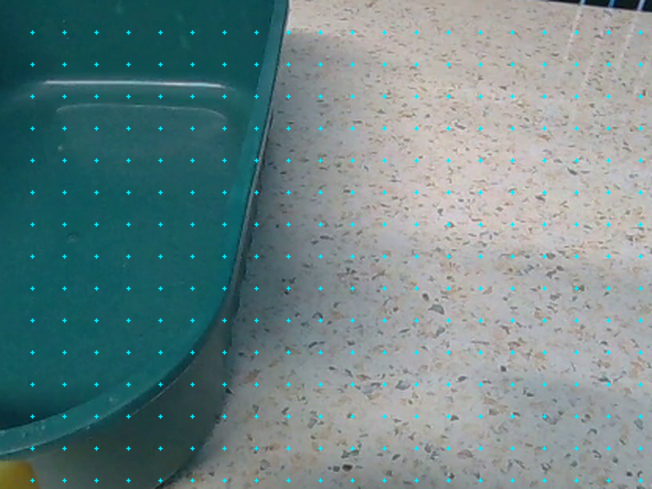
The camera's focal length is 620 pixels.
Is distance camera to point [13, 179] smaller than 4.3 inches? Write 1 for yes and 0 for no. 0
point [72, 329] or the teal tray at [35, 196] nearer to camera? point [72, 329]
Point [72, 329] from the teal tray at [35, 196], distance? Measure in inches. 3.1
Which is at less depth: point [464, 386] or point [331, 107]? point [464, 386]
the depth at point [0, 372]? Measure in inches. 7.8
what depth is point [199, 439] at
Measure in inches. 6.7
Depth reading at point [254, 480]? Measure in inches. 7.0
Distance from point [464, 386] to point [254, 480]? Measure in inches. 2.9
